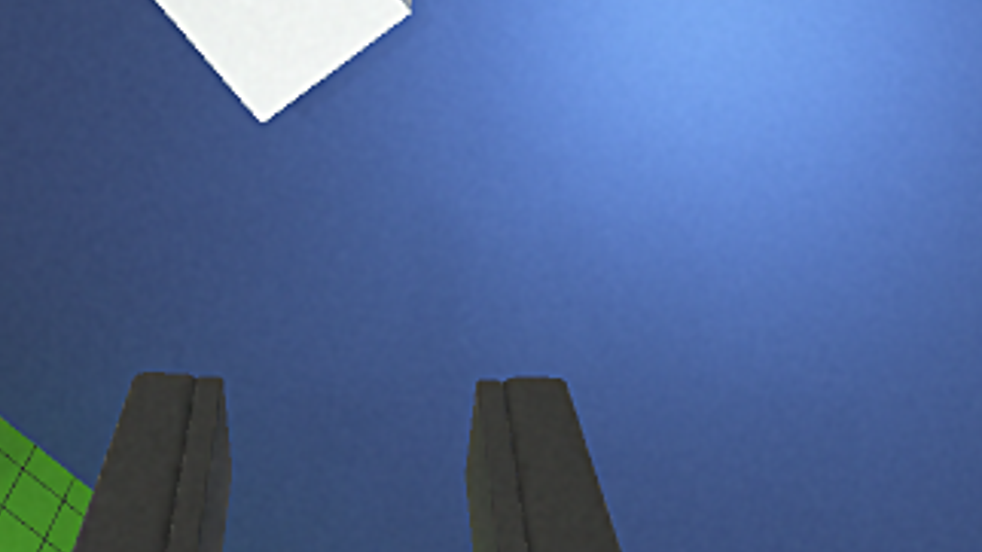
TCP to the point at (840, 376) along tool axis = 15 cm
depth reading for the point at (971, 306) = 29 cm
the point at (971, 306) lateral side relative to the gripper = right
left/right shift for the point at (840, 376) = right by 15 cm
